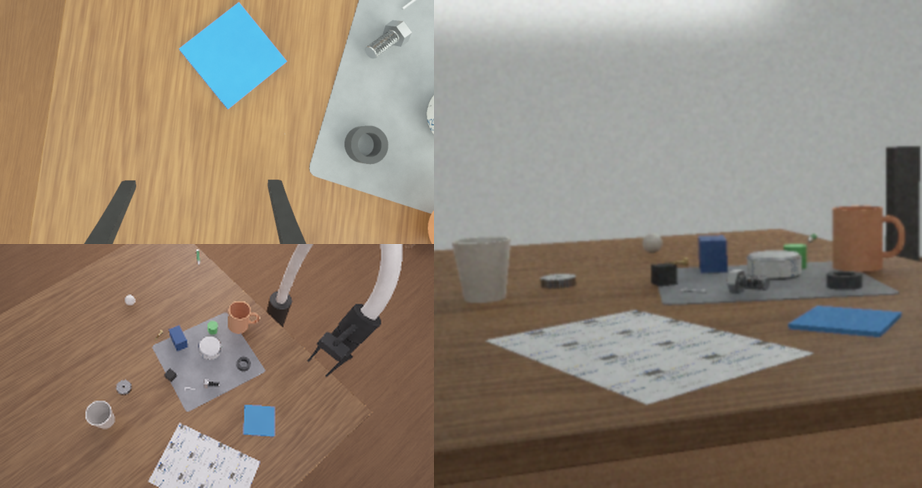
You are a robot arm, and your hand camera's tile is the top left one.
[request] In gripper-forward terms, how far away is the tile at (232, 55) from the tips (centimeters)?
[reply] About 31.5 cm along the axis.
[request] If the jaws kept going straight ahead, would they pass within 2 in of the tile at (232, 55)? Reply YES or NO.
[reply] YES
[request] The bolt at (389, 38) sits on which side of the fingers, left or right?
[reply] Should be right.
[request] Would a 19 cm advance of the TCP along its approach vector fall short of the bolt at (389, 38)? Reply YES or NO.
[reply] YES
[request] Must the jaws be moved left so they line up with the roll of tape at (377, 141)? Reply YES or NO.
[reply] NO
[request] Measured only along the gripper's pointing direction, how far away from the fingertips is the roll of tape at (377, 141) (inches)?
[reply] 10.8 in in the pointing direction.
